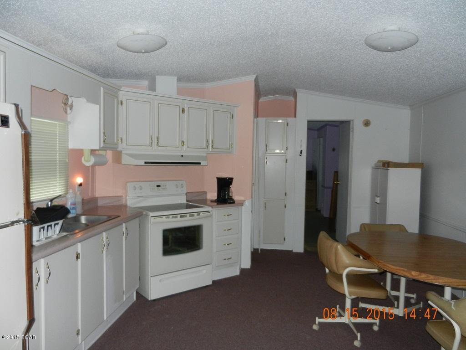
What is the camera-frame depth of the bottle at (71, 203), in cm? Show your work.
Edges: (69, 189), (71, 216)
Actual span parallel to the image plane ≈ 25.5 cm
Span in pixels = √((71 − 69)² + (216 − 189)²) = 27 px
Focal length ≈ 340 px
Depth = focal length × actual span ÷ span in pixels = 340 × 25.5 ÷ 27 = 321.1 cm
